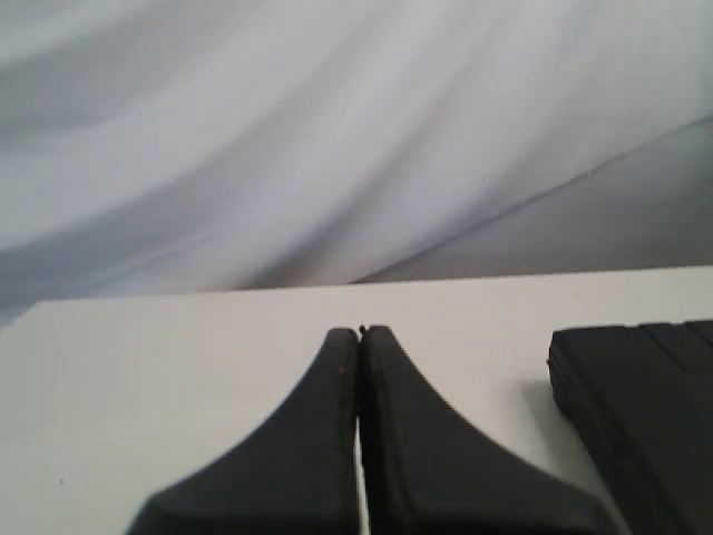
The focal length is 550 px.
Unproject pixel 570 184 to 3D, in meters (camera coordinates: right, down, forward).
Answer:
(0.370, -0.100, 0.944)

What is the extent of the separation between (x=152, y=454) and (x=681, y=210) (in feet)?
2.999

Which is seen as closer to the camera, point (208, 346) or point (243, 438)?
point (243, 438)

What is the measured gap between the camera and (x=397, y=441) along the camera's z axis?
72 millimetres

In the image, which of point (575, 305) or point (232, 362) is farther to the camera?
point (575, 305)

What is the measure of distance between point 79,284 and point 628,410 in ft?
3.105

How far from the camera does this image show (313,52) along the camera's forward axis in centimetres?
88.0

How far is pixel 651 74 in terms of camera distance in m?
0.886

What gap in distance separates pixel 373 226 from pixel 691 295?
0.497 m

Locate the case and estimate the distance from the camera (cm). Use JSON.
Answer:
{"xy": [646, 414], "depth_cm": 35.2}

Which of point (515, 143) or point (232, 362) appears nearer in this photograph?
point (232, 362)

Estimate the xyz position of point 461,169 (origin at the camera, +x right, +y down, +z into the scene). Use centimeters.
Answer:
(18.2, -12.4, 93.3)

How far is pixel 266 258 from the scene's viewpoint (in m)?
0.989

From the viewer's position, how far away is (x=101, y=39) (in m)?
0.885

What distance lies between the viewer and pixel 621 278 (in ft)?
2.213

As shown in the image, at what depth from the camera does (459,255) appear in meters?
0.989

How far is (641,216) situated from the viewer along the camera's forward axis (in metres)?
0.958

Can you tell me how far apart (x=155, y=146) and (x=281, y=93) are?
23.5cm
